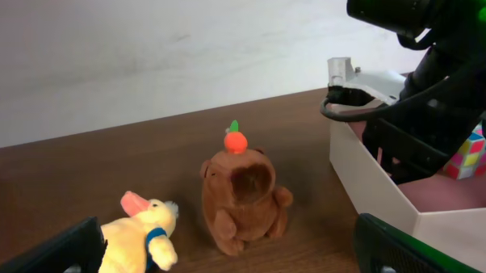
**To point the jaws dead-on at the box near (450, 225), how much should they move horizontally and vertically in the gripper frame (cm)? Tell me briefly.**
Shift 15.0 cm to the right and 6.0 cm down.

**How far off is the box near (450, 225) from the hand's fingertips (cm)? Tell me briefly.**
Looks like 17.3 cm.

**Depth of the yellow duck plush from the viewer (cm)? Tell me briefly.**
Its depth is about 26.1 cm.

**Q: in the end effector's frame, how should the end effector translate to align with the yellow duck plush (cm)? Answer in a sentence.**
Move the gripper 9.3 cm to the left and 13.0 cm down.

